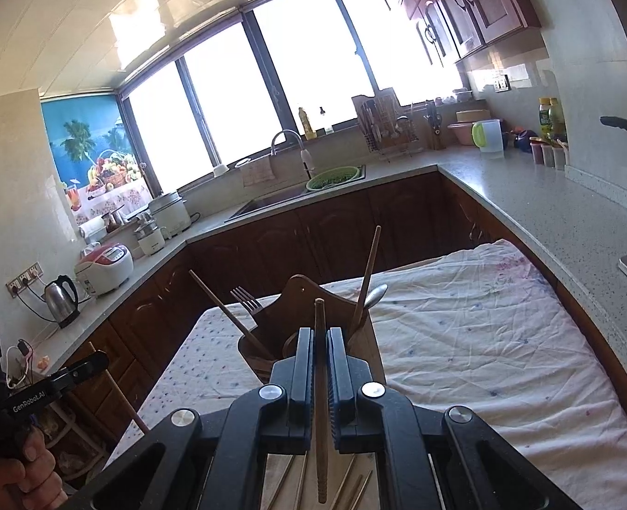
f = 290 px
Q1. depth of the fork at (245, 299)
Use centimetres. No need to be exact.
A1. roughly 36cm

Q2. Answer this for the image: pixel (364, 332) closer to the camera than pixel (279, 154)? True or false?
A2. true

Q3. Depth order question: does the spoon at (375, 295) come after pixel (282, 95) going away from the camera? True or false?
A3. false

